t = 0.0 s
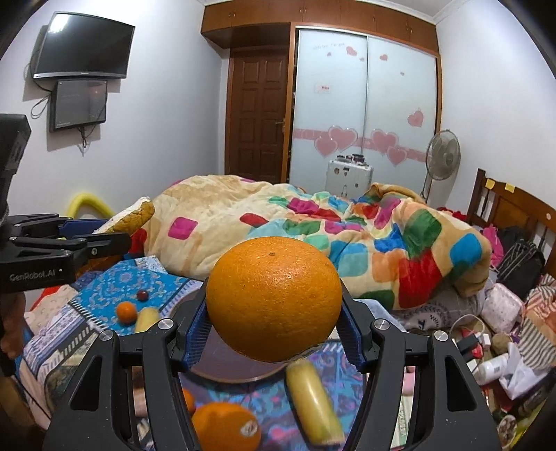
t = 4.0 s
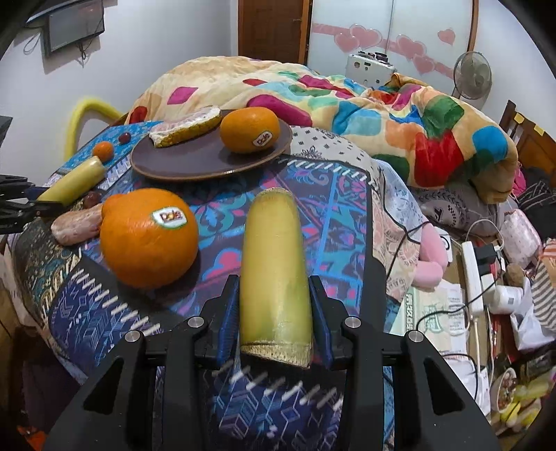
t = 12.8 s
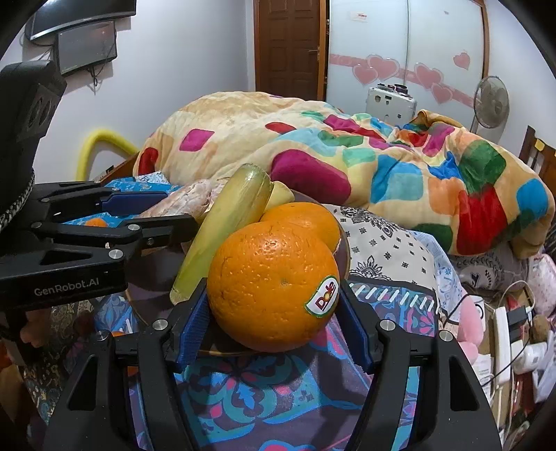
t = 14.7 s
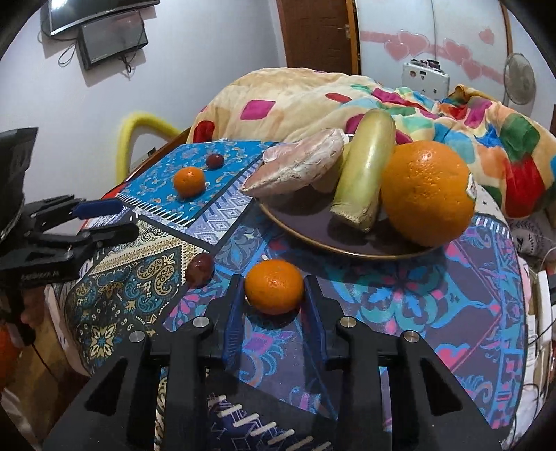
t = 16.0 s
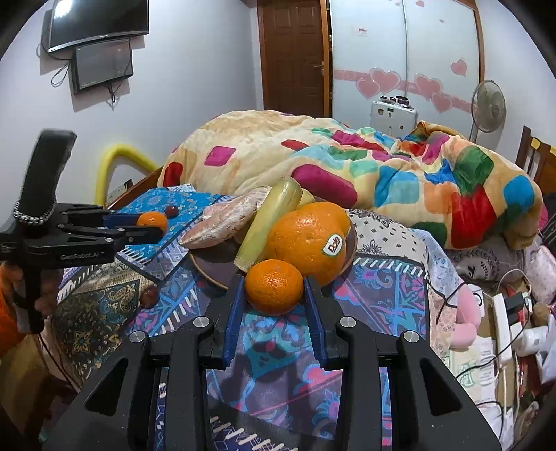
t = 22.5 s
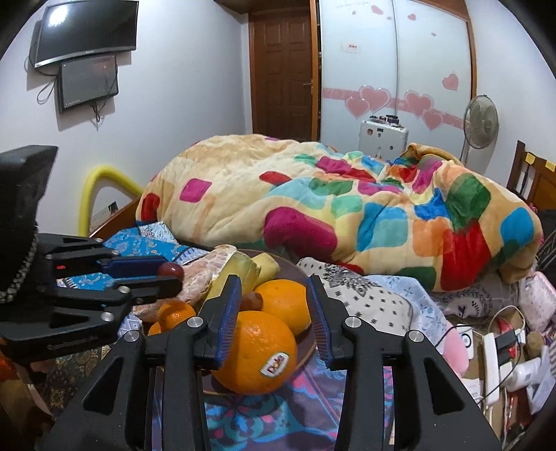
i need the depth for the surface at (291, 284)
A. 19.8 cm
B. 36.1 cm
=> A
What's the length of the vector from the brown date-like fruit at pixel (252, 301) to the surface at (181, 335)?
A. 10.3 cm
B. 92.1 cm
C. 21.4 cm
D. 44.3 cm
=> A
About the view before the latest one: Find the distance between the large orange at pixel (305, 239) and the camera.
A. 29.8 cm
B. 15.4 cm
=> B
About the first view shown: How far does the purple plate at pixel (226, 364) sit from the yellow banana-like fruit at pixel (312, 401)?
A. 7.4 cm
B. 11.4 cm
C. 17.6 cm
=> B
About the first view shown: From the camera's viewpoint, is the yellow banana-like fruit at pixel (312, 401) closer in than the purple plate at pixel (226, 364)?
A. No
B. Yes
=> B
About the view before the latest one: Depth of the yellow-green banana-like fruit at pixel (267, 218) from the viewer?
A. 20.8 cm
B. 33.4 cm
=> A
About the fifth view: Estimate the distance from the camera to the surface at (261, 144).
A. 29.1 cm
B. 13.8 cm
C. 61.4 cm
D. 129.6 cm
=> C
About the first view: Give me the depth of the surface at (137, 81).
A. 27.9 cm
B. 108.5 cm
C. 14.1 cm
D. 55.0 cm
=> B
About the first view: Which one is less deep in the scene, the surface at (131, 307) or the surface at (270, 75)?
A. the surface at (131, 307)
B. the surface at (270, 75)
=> A
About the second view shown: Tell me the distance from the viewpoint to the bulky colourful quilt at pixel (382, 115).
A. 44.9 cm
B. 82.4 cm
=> A
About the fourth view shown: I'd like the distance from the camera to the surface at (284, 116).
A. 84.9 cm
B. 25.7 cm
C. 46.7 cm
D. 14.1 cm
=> C
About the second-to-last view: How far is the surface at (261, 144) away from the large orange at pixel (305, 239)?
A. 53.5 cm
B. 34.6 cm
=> A
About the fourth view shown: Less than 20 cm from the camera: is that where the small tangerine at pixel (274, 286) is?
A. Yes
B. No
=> A
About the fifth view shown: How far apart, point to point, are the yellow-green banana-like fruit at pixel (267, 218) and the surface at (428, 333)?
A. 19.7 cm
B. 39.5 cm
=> A
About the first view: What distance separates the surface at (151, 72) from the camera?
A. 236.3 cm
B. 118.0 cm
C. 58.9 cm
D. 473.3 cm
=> B
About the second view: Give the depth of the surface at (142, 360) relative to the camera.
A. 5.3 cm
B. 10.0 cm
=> A
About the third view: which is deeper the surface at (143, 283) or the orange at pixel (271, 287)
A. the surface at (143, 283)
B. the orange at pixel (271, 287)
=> A
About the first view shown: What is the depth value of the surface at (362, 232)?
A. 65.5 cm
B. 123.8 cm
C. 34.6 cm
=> A
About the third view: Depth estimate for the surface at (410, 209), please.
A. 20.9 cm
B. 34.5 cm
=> B
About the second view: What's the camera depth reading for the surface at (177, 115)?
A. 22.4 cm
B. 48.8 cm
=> B
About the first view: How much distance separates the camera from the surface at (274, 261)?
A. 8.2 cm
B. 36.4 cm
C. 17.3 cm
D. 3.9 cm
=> A
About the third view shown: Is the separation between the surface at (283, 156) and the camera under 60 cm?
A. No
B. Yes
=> B
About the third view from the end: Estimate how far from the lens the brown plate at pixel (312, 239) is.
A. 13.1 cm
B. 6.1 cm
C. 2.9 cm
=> A
